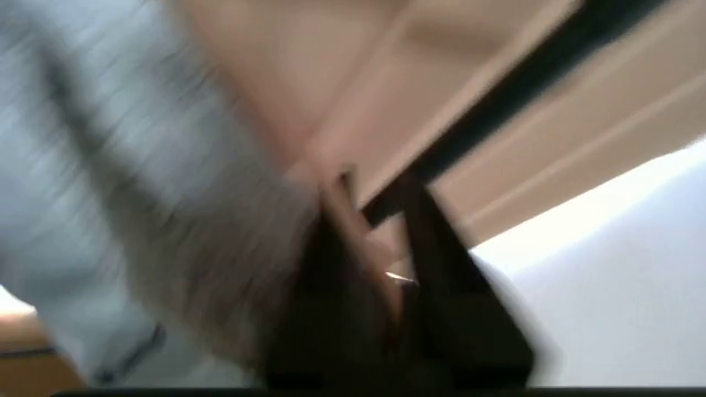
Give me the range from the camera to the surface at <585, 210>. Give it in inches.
It's about 35.8 in away.
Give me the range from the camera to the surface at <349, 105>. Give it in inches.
It's about 19.9 in away.
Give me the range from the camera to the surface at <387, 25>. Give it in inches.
It's about 15.7 in away.
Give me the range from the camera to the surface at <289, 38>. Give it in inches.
It's about 15.0 in away.
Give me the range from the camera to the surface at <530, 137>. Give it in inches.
It's about 28.2 in away.
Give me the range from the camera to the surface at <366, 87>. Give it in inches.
It's about 19.0 in away.
